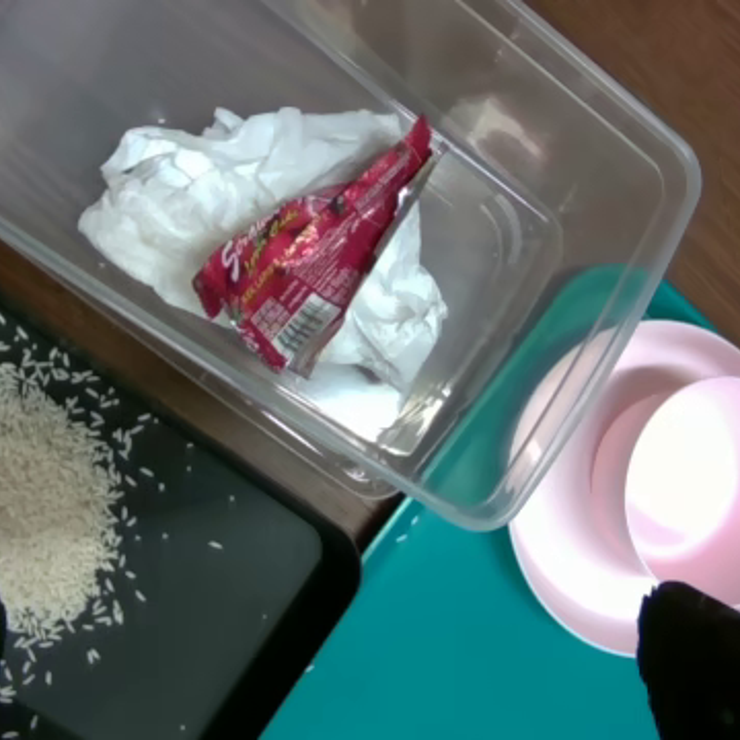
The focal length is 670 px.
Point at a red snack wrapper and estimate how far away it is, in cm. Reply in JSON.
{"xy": [284, 276], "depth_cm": 29.8}
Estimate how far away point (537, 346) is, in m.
0.358
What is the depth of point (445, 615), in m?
0.363
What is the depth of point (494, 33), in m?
0.277
